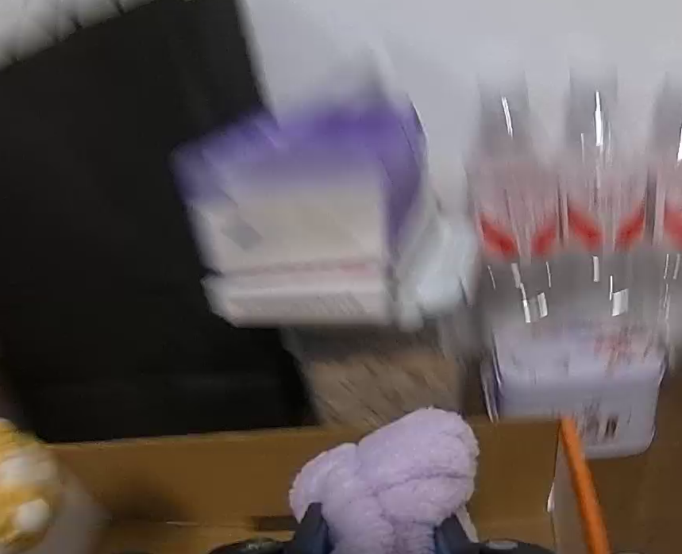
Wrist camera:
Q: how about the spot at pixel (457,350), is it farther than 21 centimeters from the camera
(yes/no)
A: Yes
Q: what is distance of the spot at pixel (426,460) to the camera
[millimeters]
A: 116 millimeters
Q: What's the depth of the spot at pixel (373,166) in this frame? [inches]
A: 10.6 inches
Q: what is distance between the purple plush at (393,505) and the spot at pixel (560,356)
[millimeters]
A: 262 millimeters
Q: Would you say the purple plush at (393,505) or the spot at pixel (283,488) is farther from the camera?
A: The spot at pixel (283,488)
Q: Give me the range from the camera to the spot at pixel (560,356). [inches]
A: 13.5 inches
